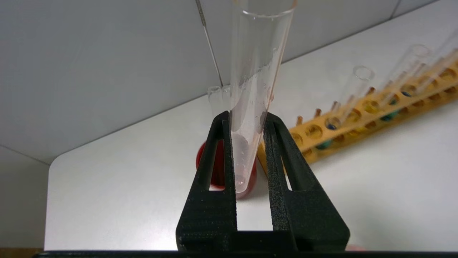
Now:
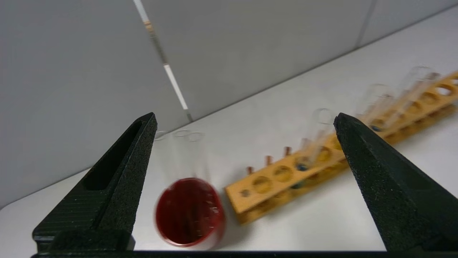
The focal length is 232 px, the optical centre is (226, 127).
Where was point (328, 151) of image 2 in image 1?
[358, 113]
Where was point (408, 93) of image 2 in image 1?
[442, 60]
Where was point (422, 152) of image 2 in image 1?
[451, 121]
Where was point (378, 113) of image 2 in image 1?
[410, 79]
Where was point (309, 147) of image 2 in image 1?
[340, 109]
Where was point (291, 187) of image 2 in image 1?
[317, 148]
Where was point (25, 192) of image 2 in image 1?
[75, 145]
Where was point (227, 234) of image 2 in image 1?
[255, 186]
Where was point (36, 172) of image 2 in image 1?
[85, 127]
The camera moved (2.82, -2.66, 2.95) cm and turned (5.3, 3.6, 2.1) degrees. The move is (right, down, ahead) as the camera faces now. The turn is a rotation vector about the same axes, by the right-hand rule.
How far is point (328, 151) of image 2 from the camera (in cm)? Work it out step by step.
Match in image 1: (358, 113)
Lens distortion: small
Corrected for the turn = (358, 113) rotated by (-5.3, -3.6, -2.1) degrees = (339, 130)
Shift in y = 130 − 151 = -21 px
Pixels from centre = 130 − 127 = 3 px
Depth = (focal length × move down − pixels from centre × move ahead) / shift = (232 × (-2.66) − 3 × 2.95) / (-21) = (-617.12 − 8.85) / (-21) = -625.97 / (-21) = 29.8 cm
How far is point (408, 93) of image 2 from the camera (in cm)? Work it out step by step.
Match in image 1: (442, 60)
Lens distortion: small
Corrected for the turn = (442, 60) rotated by (-5.3, -3.6, -2.1) degrees = (410, 79)
Shift in y = 79 − 93 = -14 px
Pixels from centre = 79 − 127 = -48 px
Depth = (focal length × move down − pixels from centre × move ahead) / shift = (232 × (-2.66) − (-48) × 2.95) / (-14) = (-617.12 − (-141.6)) / (-14) = -475.52 / (-14) = 34.0 cm
